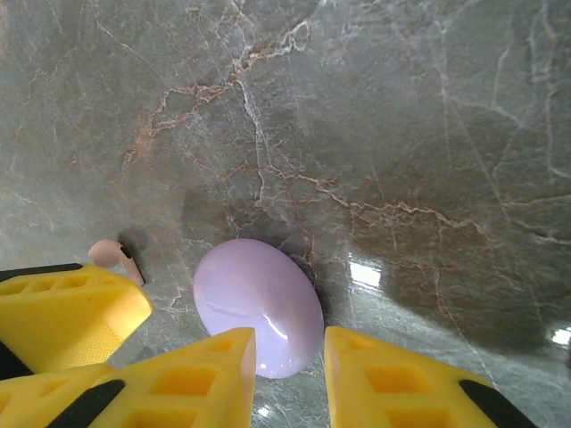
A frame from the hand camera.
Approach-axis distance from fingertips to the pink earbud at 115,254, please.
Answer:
0.085m
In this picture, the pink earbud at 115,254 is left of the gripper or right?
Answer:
Left
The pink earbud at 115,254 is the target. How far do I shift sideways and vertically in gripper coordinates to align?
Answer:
0.092m to the left, then 0.028m down
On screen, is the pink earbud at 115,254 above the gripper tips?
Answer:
Yes
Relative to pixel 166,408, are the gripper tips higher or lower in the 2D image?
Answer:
Higher
